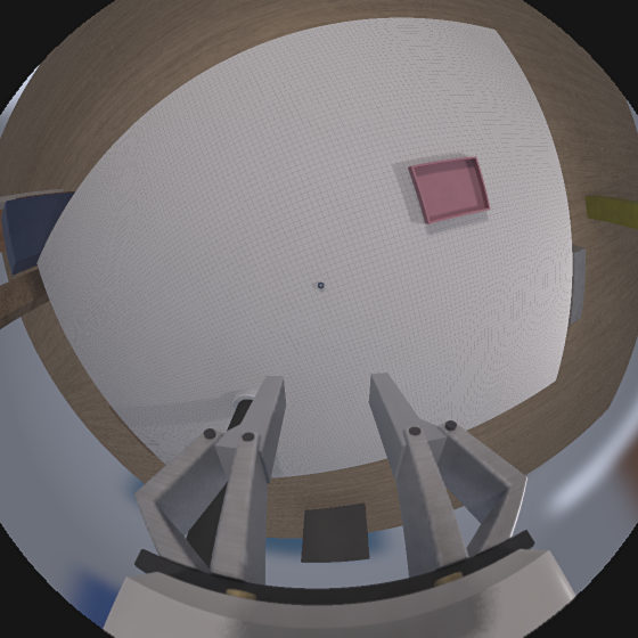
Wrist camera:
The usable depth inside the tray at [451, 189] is 12 millimeters.
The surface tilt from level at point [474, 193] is 1 deg.
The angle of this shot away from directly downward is 24 deg.
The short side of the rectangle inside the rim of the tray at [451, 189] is 89 millimeters.
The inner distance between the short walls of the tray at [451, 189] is 124 millimeters.
